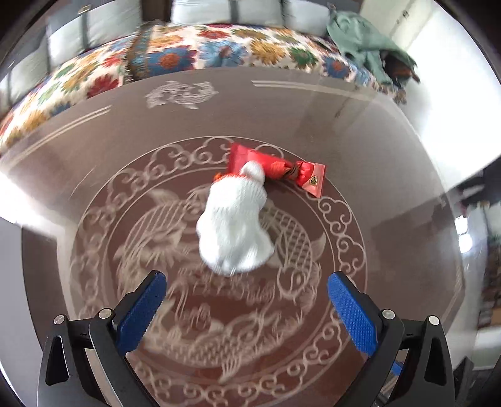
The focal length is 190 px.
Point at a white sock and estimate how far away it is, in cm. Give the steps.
Position in the image: (235, 225)
Opposite edges: (196, 224), (259, 215)
Apparent size = √((259 − 196)² + (224 − 215)²) = 64 px
True size ≈ 5.4 cm
Distance = focal length × true size ÷ apparent size = 190 × 5.4 ÷ 64 = 16.0 cm
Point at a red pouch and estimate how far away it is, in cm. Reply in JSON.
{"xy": [276, 167], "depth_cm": 19.4}
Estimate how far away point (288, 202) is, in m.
0.218
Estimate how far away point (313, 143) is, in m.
0.257
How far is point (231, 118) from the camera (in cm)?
24.7
